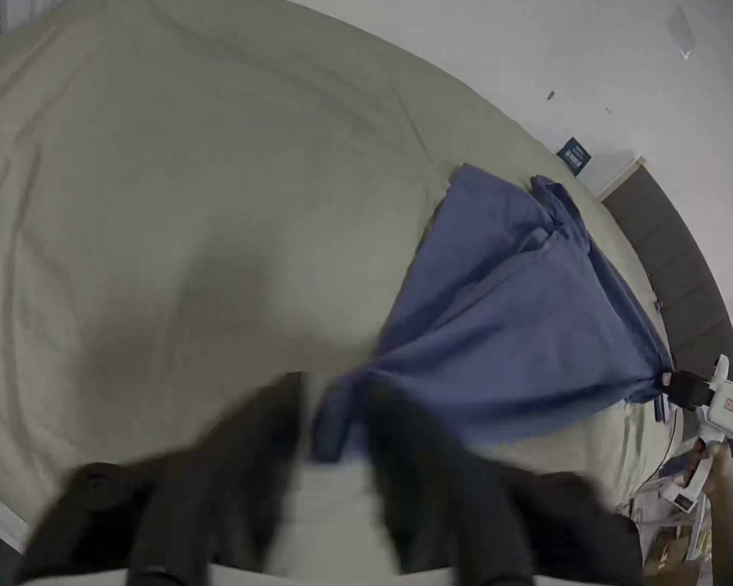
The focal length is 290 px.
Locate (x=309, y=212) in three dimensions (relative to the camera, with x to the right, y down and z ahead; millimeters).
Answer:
(-40, -57, 197)

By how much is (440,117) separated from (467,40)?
2.084 feet

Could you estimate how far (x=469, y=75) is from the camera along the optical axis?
786 mm

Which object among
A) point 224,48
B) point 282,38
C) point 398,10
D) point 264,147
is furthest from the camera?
point 398,10

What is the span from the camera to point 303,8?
0.560m

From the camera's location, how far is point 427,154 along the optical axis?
1.038 feet

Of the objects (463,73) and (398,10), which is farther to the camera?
(463,73)

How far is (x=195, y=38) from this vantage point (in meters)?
0.229

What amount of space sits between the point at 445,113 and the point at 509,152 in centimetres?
18.3

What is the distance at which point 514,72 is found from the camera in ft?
2.448

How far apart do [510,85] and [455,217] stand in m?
0.972

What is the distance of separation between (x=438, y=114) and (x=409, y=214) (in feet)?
1.013

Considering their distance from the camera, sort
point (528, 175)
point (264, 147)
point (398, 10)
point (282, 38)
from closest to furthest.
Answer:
point (264, 147) < point (282, 38) < point (528, 175) < point (398, 10)

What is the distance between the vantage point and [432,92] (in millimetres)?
498

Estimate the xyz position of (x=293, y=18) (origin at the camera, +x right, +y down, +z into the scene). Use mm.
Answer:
(-151, -619, 434)

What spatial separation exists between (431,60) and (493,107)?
0.889 ft

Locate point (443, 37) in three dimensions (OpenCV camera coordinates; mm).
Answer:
(285, -826, 679)

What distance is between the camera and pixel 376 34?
2.251 feet

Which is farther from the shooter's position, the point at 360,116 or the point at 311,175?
the point at 360,116

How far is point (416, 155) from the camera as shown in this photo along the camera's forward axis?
0.300 m

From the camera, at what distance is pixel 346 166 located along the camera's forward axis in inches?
9.20

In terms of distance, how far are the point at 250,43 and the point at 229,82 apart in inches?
5.83

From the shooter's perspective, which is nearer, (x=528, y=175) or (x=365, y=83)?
(x=365, y=83)
